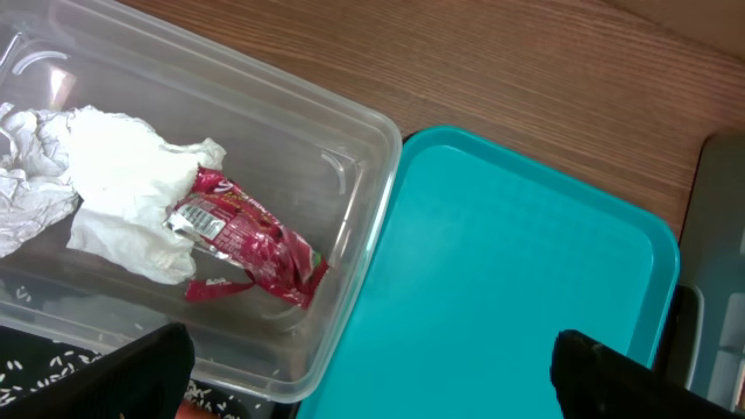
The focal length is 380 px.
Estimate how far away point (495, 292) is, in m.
0.351
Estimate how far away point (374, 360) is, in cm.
33.1
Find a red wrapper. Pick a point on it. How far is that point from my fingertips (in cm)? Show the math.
Where the fingertips would meet: at (369, 344), depth ≈ 9.5 cm
Red wrapper: at (218, 215), depth ≈ 25.1 cm
Forward = object depth - fingertip depth = 25.1 - 9.5 = 15.6 cm
Right of the fingertips ≈ -10.2 cm
Down from the fingertips ≈ -3.0 cm
Straight-line distance = √(forward² + right² + down²) = √(15.6² + (-10.2)² + (-3.0)²) = 18.9 cm
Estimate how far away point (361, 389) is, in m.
0.327
